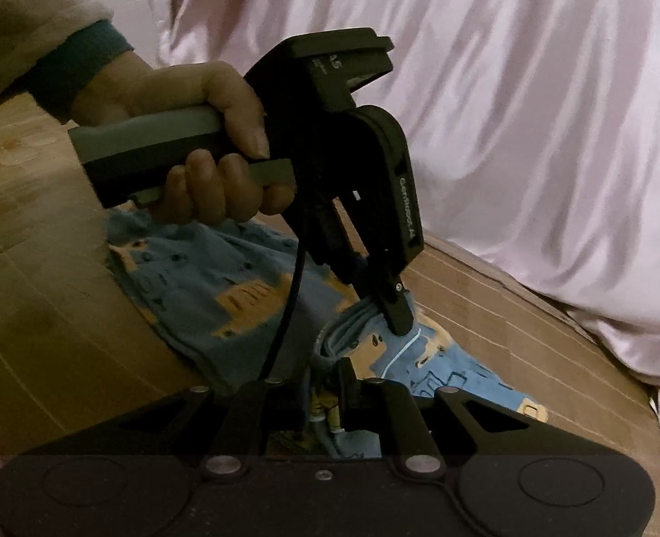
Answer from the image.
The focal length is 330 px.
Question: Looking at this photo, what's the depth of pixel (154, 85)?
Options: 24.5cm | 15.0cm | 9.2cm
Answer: 15.0cm

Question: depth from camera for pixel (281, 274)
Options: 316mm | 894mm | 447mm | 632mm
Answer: 316mm

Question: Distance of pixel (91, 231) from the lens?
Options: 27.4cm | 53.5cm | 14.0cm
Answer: 27.4cm

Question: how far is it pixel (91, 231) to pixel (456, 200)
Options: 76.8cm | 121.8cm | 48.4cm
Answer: 48.4cm

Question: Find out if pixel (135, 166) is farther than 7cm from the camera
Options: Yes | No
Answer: Yes

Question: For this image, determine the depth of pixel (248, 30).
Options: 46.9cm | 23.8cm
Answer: 46.9cm

